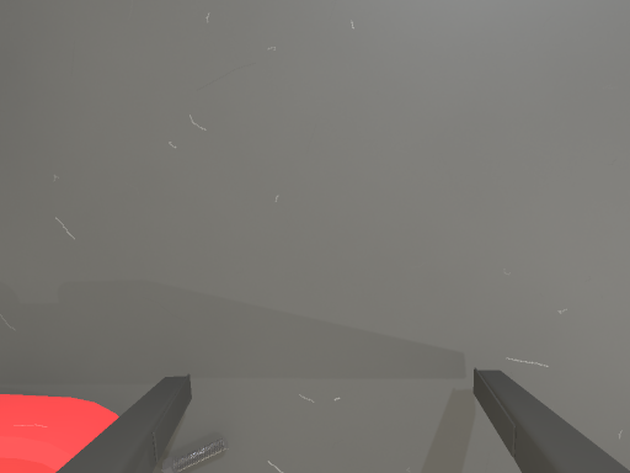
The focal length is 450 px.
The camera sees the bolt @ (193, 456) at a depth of 14.6 centimeters.
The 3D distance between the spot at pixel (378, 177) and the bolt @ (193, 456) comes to 10.7 centimeters.
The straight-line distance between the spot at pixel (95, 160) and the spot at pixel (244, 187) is 4.8 centimeters.
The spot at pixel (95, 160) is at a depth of 14.2 centimeters.
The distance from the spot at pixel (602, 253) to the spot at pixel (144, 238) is 14.3 centimeters.
